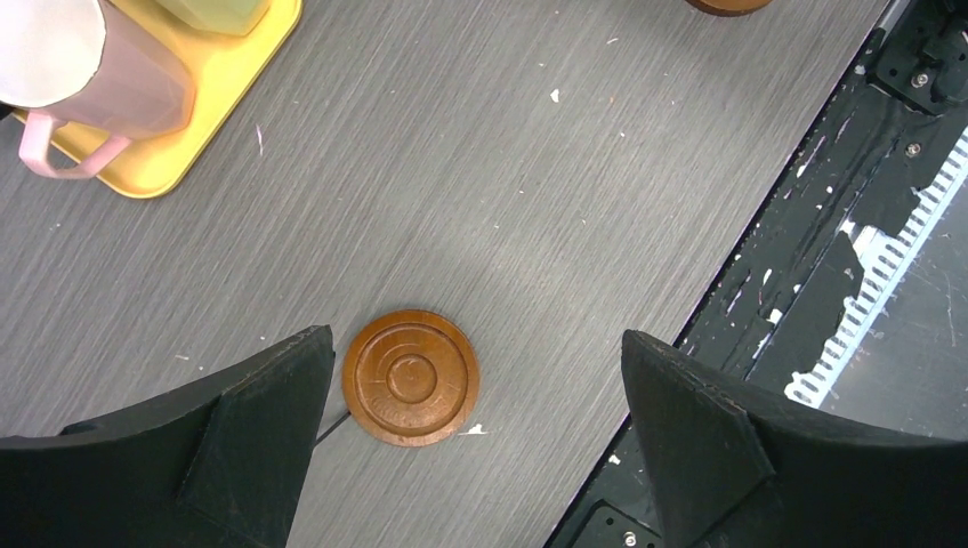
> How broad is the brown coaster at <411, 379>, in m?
0.108 m
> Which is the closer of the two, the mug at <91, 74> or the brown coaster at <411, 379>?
the mug
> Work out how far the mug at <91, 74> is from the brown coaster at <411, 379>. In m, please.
0.286 m
